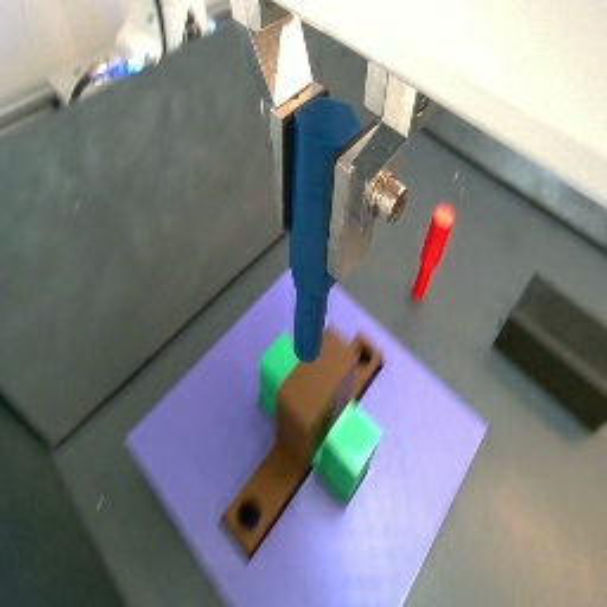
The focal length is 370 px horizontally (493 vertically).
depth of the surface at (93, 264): 37.7 centimetres
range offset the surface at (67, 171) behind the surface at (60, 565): 8.6 centimetres
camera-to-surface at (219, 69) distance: 44.6 centimetres
